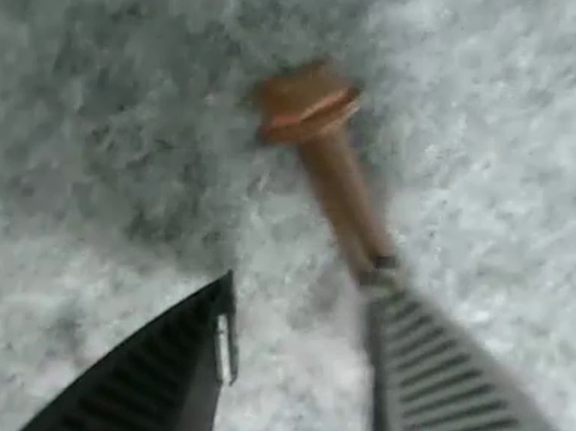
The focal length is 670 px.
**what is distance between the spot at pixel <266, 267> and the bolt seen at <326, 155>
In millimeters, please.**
26mm.

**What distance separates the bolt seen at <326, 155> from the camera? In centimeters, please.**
13.2cm.

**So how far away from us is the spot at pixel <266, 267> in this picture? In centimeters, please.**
13.8cm.

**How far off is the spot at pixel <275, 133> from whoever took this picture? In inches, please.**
5.1in.

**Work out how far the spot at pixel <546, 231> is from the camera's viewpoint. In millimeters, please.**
150mm.

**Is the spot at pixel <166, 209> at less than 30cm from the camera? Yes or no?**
Yes.

